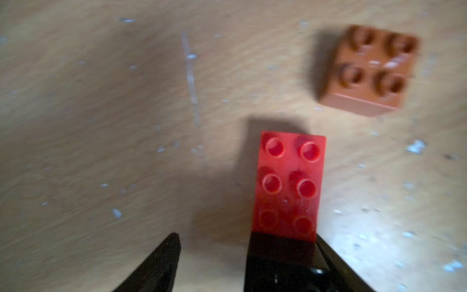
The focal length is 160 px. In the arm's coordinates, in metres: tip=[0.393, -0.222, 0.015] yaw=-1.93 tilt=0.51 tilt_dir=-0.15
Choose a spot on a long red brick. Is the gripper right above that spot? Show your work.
Long red brick: at (290, 177)
Spot straight below the gripper: (240, 235)
Gap right in the picture ≈ 0.026 m
Gap up in the picture ≈ 0.036 m
Picture right, in the arm's axes = (cos(yaw), sin(yaw)) = (cos(-1.93), sin(-1.93)) = (-0.352, -0.936)
Picture up, in the arm's axes = (-sin(yaw), cos(yaw)) = (0.936, -0.352)
Move = gap right * picture right + gap up * picture up = 0.026 * (-0.352, -0.936) + 0.036 * (0.936, -0.352) = (0.025, -0.037) m
New position = tip + move = (0.393, -0.222) + (0.025, -0.037) = (0.418, -0.259) m
Length of the move = sqrt(0.025^2 + (-0.037)^2) = 0.045 m
Lined up (within 0.02 m)? 0.045 >= 0.02, so no
